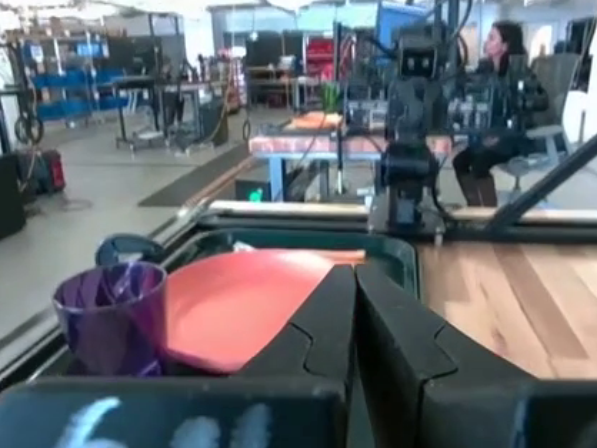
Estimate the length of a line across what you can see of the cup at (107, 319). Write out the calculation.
Physical size: about 8.2 cm
Edge pixels: (59, 319), (164, 319)
Size in the image = 164 - 59 = 105 px
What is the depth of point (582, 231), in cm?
73.9
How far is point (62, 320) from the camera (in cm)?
37.7
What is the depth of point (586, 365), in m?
0.45
